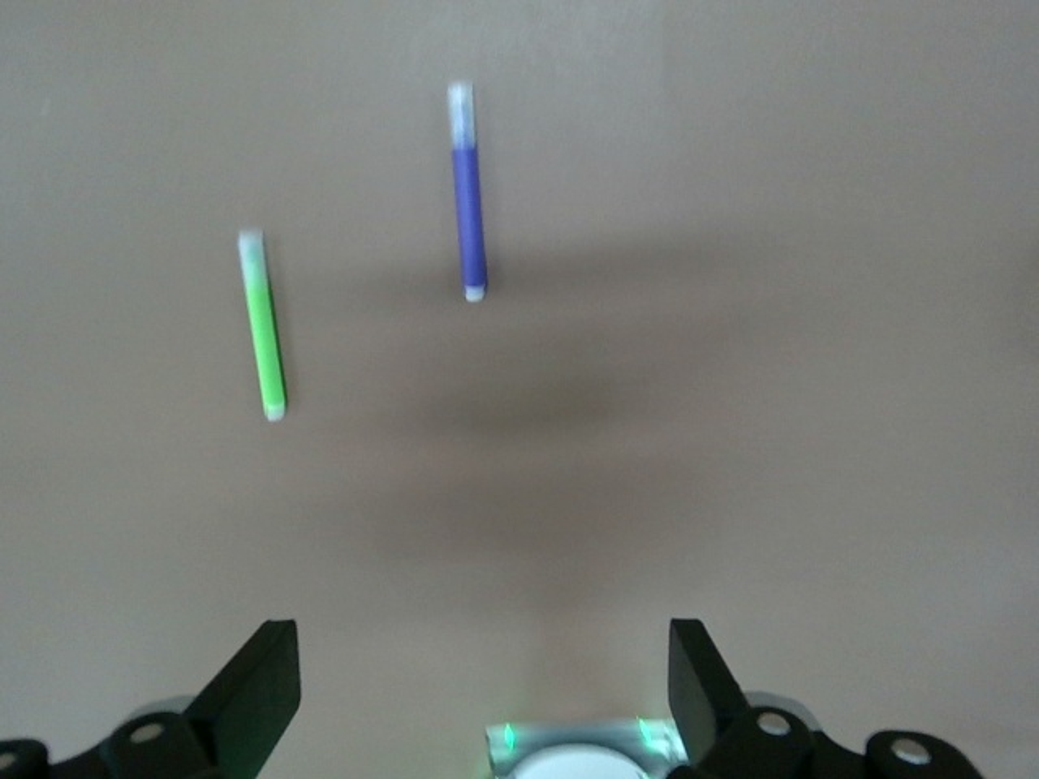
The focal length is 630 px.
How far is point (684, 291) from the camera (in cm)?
43.1
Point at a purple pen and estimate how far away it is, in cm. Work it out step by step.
Position in the image: (471, 193)
Edges: (459, 81), (475, 301)
Size in pixels = √((475 − 459)² + (301 − 81)²) = 221 px
Physical size ≈ 13.7 cm
Depth = focal length × physical size ÷ size in pixels = 630 × 13.7 ÷ 221 = 39.1 cm
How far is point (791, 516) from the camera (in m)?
0.506
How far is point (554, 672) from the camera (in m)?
0.587
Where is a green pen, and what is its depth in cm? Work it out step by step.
Position in the image: (262, 325)
Edges: (249, 231), (277, 421)
Size in pixels = √((277 − 249)² + (421 − 231)²) = 192 px
Physical size ≈ 14.0 cm
Depth = focal length × physical size ÷ size in pixels = 630 × 14.0 ÷ 192 = 45.9 cm
